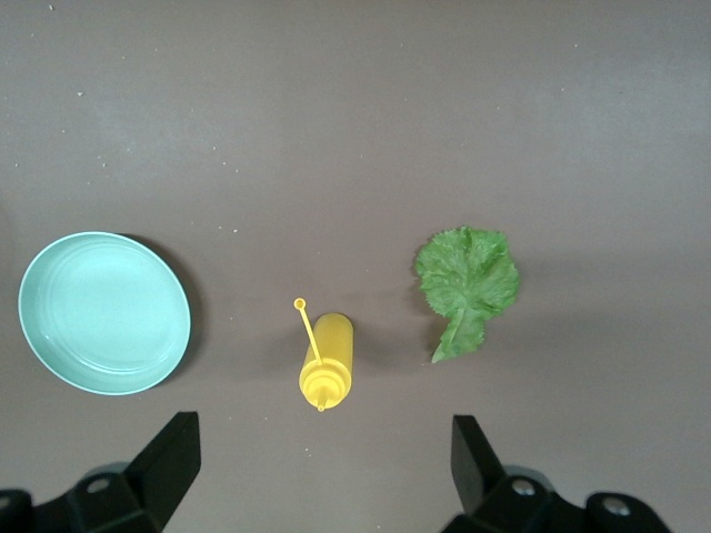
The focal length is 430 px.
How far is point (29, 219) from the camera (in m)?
0.498
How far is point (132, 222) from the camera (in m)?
0.499
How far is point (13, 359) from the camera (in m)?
0.533
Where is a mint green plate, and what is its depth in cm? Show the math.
Location: (104, 311)
Opposite edges: (19, 313), (189, 313)
Apparent size = 189 - 19 = 170 px
True size: about 19.6 cm
Depth = focal length * true size / apparent size = 430 * 19.6 / 170 = 49.6 cm
